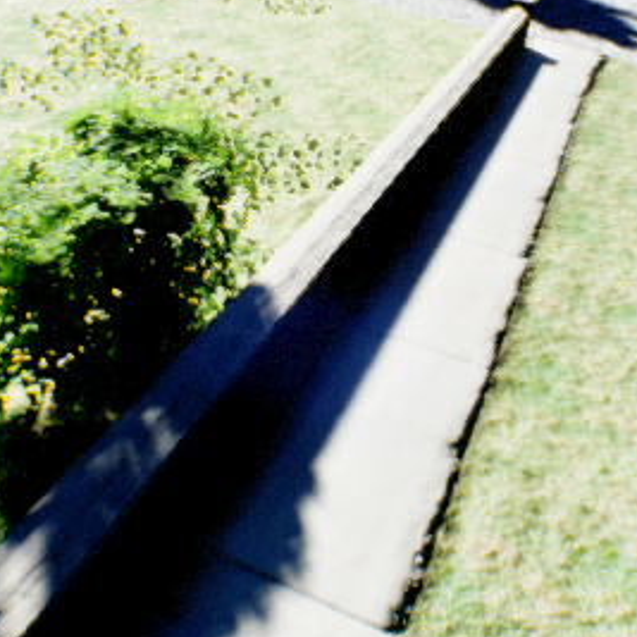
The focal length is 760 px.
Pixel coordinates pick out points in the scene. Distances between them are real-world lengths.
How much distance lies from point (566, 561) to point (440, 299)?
2.49 meters

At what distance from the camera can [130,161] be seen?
4.61 m

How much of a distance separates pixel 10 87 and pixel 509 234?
6317mm

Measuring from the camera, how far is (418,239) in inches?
287

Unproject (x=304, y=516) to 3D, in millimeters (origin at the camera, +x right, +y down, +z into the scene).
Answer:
(-62, 1089, 4712)

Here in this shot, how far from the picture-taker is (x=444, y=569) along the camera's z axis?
452cm

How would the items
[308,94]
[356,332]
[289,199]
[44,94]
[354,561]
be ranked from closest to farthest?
[354,561] < [356,332] < [289,199] < [44,94] < [308,94]

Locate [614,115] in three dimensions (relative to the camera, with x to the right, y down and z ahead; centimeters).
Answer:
(439, -300, 1068)

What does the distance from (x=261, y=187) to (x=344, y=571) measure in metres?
4.51

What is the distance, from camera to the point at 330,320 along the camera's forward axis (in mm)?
6148

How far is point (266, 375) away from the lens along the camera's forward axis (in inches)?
207

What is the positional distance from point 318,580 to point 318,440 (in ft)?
3.20

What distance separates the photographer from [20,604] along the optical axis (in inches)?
133

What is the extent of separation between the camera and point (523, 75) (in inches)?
462

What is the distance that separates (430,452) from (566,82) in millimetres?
8667

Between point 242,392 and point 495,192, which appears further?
point 495,192

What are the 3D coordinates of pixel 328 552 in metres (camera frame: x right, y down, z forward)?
(0.07, 1.24, 4.54)

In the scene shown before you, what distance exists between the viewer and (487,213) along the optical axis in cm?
786

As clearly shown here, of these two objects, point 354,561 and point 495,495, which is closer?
point 354,561

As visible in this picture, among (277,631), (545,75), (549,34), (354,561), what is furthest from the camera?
(549,34)

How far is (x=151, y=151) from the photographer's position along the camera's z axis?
14.5ft

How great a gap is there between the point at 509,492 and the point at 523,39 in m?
10.2
